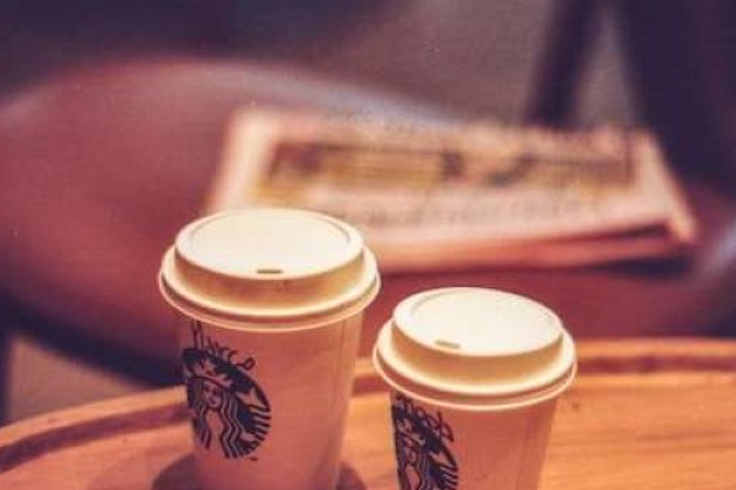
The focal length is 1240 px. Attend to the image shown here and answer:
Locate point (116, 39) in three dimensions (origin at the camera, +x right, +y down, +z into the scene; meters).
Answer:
(-0.52, -0.43, 2.61)

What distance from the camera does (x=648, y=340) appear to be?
874 mm

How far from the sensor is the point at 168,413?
0.77 m

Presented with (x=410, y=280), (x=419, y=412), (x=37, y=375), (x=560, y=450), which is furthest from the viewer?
(x=37, y=375)

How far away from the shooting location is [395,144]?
49.5 inches

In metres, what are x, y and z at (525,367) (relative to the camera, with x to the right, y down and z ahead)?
(0.07, 0.06, 0.57)

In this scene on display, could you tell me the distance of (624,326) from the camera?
1.06 m

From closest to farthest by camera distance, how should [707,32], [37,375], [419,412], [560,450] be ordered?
[419,412] → [560,450] → [707,32] → [37,375]

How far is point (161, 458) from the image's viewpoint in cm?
74

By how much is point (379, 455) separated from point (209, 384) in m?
0.17

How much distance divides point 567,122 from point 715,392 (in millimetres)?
730

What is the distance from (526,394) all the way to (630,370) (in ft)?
1.00

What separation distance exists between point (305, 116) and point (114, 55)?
1317mm

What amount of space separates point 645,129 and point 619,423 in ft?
2.23

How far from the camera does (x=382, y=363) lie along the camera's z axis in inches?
23.4

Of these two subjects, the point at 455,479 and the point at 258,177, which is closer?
the point at 455,479

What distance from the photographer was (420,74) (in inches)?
103

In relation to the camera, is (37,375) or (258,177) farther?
(37,375)

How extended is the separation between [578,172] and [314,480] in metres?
0.63

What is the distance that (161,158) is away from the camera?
1230 millimetres

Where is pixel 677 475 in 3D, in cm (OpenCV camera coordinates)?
(19, 14, 74)

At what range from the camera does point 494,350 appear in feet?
1.86

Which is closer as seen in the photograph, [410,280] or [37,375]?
[410,280]
